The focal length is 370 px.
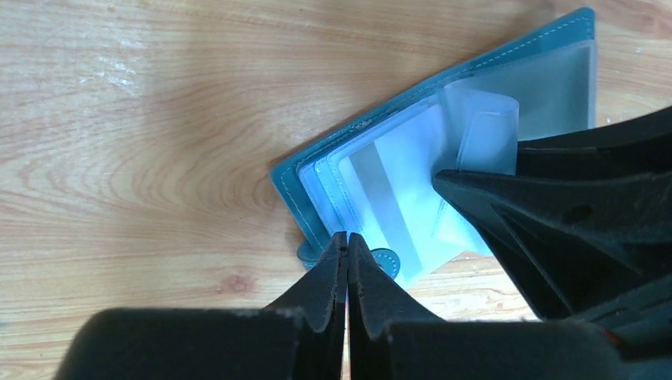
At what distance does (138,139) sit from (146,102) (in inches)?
0.54

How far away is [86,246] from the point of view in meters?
0.145

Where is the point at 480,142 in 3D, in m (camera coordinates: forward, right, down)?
(0.151, 0.059, -0.019)

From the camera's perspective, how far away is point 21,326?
0.489ft

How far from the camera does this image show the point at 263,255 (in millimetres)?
174

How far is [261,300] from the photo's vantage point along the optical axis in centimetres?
18.4

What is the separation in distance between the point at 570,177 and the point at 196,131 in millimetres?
139

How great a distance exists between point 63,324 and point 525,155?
7.86 inches

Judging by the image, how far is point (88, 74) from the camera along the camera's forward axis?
0.123 m

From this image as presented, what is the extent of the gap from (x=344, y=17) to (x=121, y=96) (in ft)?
0.276

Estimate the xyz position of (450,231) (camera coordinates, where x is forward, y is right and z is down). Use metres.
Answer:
(0.183, 0.057, 0.021)

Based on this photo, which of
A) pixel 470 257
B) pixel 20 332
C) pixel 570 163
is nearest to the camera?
pixel 570 163

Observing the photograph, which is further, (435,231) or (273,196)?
(435,231)

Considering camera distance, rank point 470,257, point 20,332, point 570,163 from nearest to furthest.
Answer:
point 570,163
point 20,332
point 470,257

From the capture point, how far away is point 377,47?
0.151 m

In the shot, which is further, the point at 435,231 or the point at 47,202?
the point at 435,231

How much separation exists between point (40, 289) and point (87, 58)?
0.091 m

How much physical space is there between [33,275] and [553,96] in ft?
0.741

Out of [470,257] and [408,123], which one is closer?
[408,123]

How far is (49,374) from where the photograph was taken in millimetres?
162

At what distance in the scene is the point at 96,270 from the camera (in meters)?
0.150

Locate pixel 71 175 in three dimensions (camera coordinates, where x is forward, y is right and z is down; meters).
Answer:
(0.133, -0.093, -0.005)

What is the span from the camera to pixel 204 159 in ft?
0.481
